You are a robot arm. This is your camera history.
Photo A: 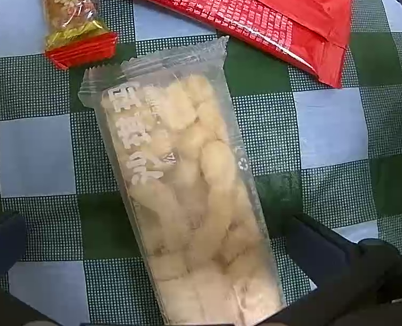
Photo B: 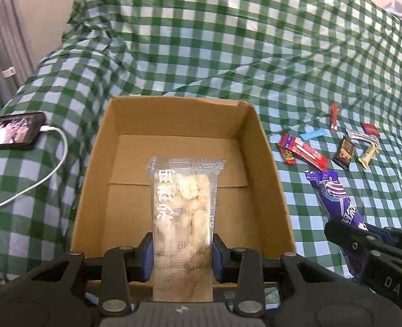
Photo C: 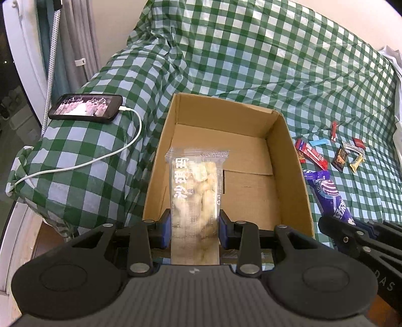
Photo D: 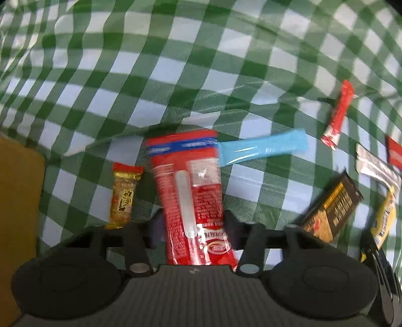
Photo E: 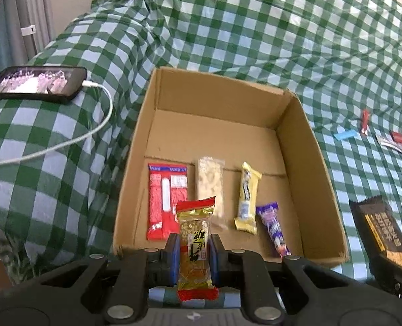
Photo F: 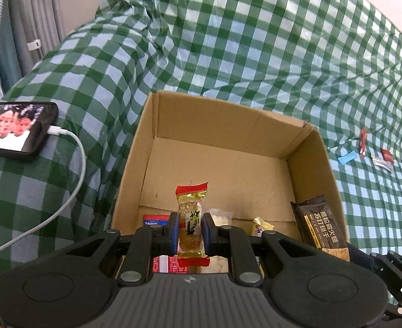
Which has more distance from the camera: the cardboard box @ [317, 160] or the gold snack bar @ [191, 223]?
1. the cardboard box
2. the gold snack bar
1. the cardboard box
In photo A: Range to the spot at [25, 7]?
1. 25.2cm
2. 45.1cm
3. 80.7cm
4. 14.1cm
4. 14.1cm
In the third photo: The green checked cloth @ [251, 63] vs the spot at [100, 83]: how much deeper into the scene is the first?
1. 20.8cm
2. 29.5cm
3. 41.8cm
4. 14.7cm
1. 20.8cm
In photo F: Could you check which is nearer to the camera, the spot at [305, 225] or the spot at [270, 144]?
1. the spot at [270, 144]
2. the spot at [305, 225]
2. the spot at [305, 225]
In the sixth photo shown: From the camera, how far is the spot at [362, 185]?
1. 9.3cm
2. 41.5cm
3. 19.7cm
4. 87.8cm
2. 41.5cm
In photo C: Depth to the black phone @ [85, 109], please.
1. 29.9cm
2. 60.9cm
1. 29.9cm
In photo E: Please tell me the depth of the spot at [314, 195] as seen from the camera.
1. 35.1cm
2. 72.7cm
1. 35.1cm
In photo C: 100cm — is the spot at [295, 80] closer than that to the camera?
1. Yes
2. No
1. Yes
